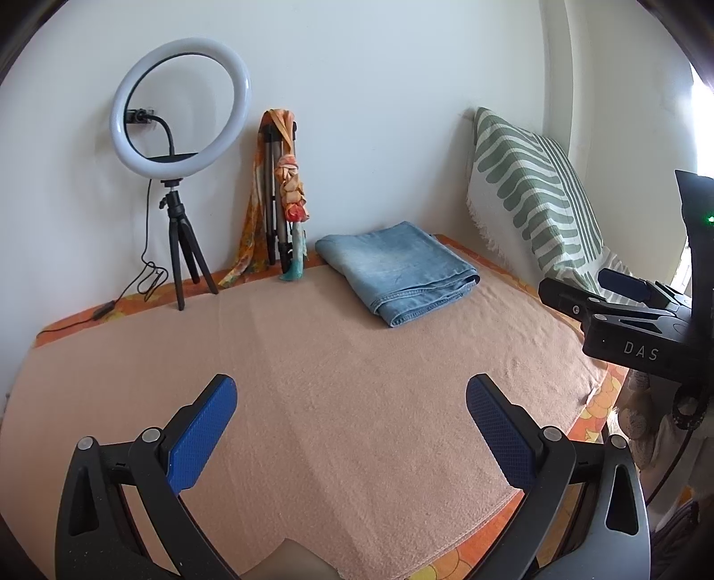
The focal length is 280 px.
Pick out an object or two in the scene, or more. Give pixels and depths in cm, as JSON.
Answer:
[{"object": "peach blanket", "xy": [339, 384], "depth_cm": 32.0}, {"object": "green-striped cushion", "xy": [531, 192], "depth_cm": 54.3}, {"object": "small tripod", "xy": [176, 210], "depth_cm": 37.4}, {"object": "orange scarf", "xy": [293, 197], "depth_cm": 44.7}]

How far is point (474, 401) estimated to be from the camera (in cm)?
9.6

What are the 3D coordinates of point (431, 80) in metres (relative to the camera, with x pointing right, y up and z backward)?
(0.203, 0.549, -0.516)

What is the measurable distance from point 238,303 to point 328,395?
248 millimetres

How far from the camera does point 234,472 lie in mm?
210

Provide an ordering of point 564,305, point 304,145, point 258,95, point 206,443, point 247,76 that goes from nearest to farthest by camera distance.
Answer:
point 206,443 → point 564,305 → point 247,76 → point 258,95 → point 304,145

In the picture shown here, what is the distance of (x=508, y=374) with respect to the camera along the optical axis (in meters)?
0.329

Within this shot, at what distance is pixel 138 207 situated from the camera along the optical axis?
0.396 metres

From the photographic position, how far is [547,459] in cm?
5.0

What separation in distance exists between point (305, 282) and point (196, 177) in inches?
12.03

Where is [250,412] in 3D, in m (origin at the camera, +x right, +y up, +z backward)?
(-0.115, -0.131, -0.275)

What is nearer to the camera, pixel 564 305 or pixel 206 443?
pixel 206 443

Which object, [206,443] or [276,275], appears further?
[276,275]

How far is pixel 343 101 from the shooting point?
0.475 m

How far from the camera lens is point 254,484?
0.666ft

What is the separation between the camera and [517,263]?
606mm

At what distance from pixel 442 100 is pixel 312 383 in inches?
28.59
